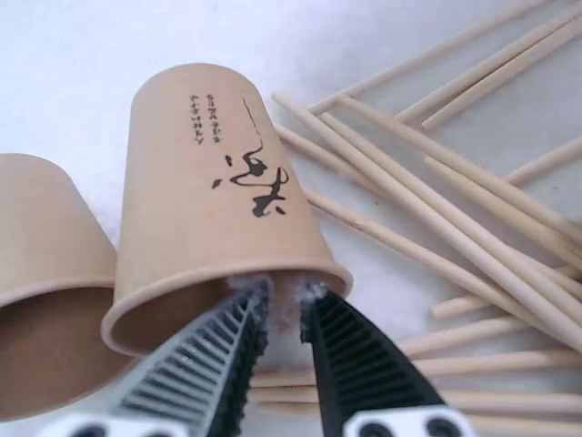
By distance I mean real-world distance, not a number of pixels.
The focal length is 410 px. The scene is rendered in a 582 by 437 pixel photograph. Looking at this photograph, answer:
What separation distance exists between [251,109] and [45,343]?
117mm

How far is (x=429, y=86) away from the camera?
5.88 inches

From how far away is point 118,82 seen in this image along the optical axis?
0.19 metres

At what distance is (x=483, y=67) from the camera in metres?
0.14

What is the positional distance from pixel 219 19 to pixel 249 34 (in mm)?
18

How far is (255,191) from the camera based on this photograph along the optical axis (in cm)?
10.7

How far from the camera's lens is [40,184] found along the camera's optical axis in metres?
0.15

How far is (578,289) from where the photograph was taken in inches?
4.53

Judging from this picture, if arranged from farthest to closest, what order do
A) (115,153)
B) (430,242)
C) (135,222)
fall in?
(115,153), (430,242), (135,222)

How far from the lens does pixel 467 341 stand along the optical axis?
0.13 metres

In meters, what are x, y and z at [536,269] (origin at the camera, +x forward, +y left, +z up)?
(0.121, -0.075, -0.016)

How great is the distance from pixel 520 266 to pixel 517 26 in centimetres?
8.5

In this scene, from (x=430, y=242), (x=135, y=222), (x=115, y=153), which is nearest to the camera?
(x=135, y=222)

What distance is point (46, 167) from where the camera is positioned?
16.7 centimetres

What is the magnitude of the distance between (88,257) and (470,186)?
0.409 feet

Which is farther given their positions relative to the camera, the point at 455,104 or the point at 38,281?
the point at 455,104

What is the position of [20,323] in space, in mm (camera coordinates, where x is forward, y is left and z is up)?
(157, 99, -41)

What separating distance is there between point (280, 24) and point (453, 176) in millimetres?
95

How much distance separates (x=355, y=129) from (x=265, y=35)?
5.9 cm

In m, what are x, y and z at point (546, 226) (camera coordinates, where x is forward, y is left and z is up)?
(0.123, -0.078, -0.004)

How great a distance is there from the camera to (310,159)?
0.16 meters

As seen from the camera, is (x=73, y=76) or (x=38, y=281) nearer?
(x=38, y=281)

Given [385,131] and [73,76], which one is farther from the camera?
[73,76]
